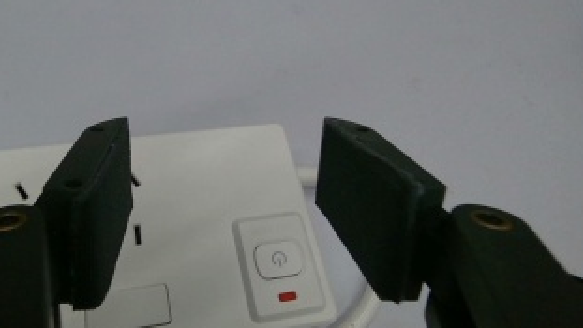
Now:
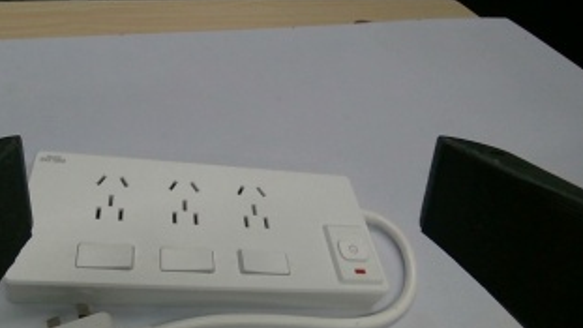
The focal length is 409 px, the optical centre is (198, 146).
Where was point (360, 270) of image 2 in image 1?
[288, 295]
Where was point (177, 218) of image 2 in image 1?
out of view
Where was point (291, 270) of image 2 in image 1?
[174, 315]
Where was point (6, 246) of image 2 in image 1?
on the gripper
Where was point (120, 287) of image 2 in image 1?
out of view
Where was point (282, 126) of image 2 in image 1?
[192, 42]
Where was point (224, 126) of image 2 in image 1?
[100, 59]
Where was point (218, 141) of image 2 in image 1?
[90, 86]
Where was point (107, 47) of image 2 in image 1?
out of view
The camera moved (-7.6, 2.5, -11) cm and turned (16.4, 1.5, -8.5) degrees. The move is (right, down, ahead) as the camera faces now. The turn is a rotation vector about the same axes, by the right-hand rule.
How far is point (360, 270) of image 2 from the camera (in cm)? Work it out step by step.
Same point in image 1: (288, 295)
Lens distortion: small
Corrected for the turn = (288, 295) rotated by (-16.4, -1.5, 8.5) degrees = (255, 460)
Parallax in y = 460 - 270 = 190 px
Pixels from centre = 460 - 146 = 314 px
Depth = (focal length * move down - pixels from centre * move ahead) / parallax = (409 * 2.5 - 314 * (-11)) / 190 = (1022.5 - (-3454)) / 190 = 4476.5 / 190 = 23.6 cm
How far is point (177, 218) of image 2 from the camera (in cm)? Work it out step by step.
Same point in image 1: out of view, so can't triangulate
Depth by eye ~ 24.0 cm
